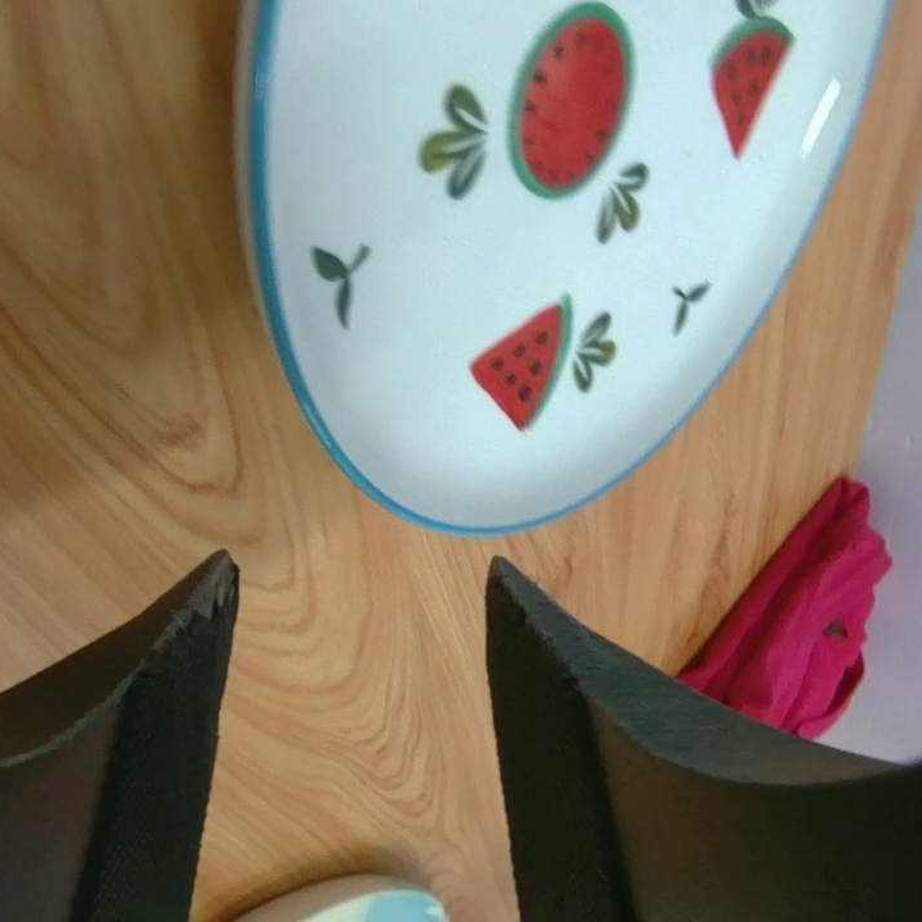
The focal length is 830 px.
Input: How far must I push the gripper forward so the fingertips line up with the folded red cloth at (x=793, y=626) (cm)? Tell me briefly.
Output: 13.2 cm forward.
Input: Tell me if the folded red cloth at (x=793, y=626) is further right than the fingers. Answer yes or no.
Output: Yes
